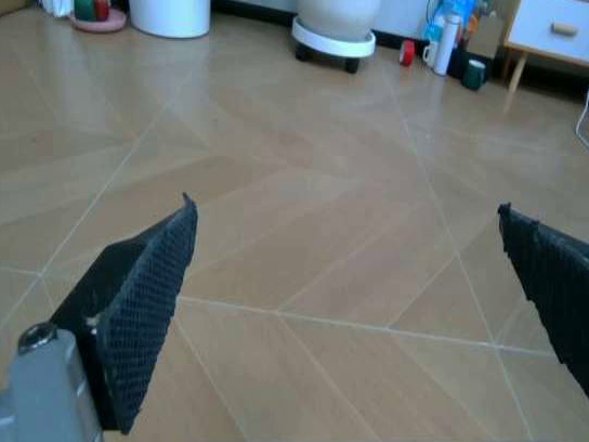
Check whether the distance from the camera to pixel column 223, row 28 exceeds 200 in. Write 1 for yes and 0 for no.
0
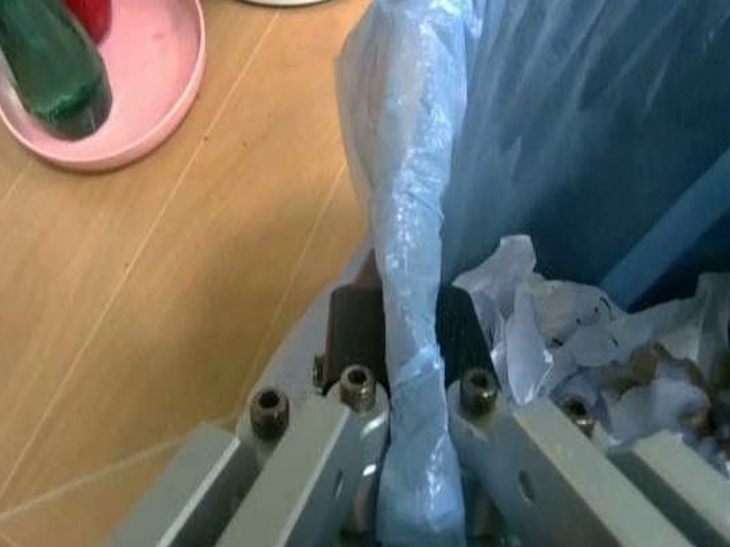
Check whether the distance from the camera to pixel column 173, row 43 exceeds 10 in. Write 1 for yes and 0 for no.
1
